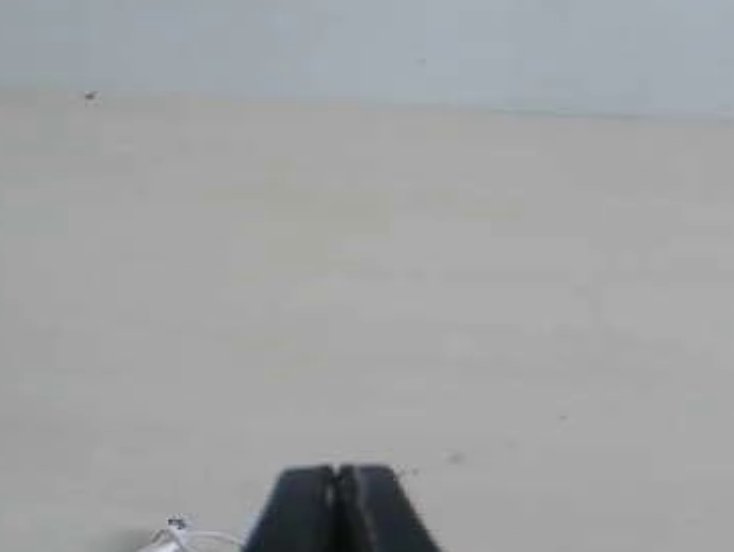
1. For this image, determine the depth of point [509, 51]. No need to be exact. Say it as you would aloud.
Sixty-five centimetres.
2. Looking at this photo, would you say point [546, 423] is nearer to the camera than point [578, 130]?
Yep.
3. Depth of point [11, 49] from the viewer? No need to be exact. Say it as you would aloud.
Sixty-eight centimetres.
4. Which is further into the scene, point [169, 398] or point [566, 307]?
Point [566, 307].
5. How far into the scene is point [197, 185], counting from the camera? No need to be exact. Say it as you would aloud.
Fifty-eight centimetres.
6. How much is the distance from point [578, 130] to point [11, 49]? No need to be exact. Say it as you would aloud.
Thirty-nine centimetres.
